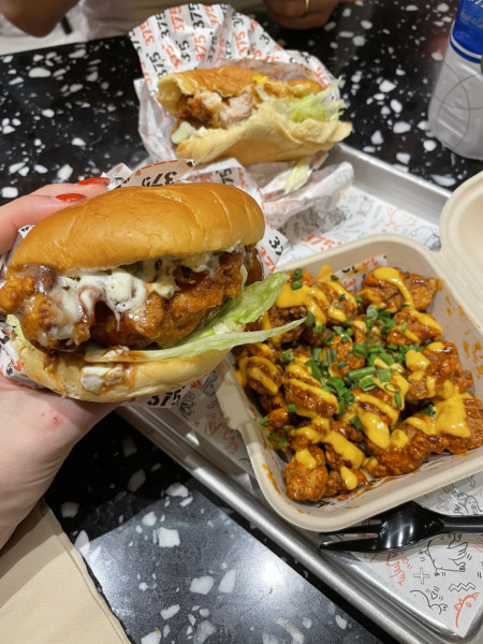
How long is the fried chicken sandwich at (250, 115) from one end to the other (inches)? Number only.

4.9

What's the camera depth reading for the fried chicken sandwich at (250, 115) (inches)? Number only.

16.2

